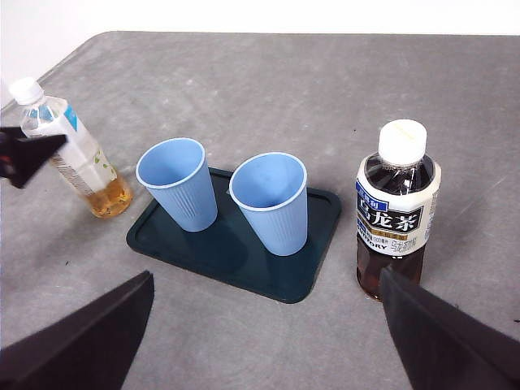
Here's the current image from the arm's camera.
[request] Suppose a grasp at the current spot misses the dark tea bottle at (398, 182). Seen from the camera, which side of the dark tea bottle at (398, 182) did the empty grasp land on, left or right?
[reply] left
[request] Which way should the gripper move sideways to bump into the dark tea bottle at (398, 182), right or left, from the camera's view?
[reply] right
